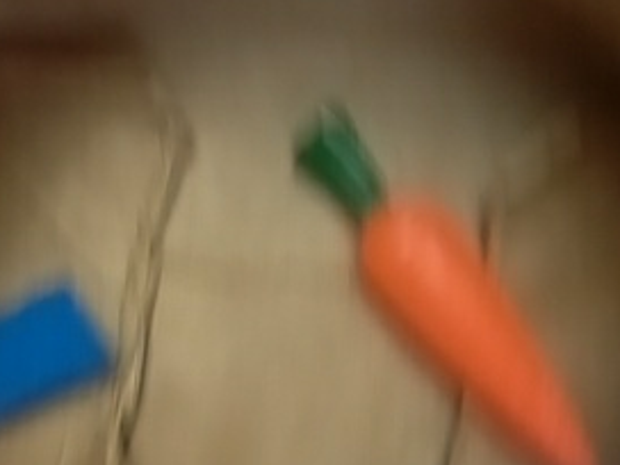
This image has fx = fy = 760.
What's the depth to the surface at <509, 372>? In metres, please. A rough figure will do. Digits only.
0.22

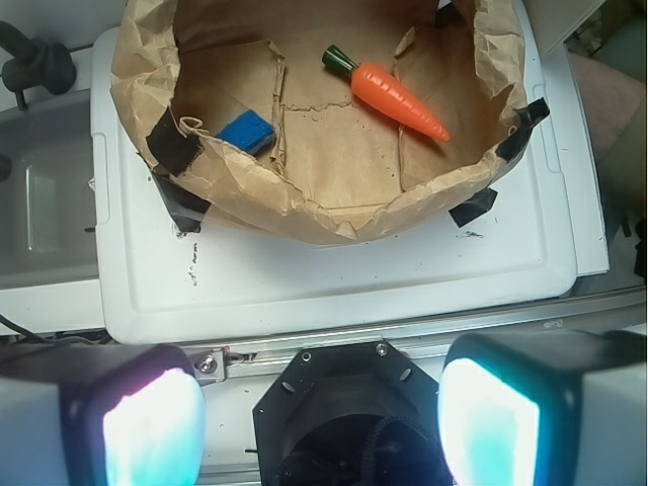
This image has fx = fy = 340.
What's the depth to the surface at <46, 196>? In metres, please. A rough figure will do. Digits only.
0.31

